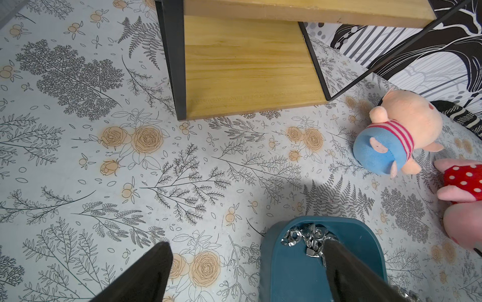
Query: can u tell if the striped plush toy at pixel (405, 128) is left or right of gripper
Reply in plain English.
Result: To grasp the striped plush toy at pixel (405, 128), the jaws have to slide right.
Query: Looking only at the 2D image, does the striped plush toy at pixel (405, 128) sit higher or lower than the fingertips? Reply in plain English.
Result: In the 2D image, the striped plush toy at pixel (405, 128) appears higher than the fingertips.
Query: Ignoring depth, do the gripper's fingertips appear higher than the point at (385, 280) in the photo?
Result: Yes.
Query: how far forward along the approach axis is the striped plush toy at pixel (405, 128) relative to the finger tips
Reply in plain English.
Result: Depth-wise, along the approach, the striped plush toy at pixel (405, 128) lies in front of the fingers by 0.226 meters.
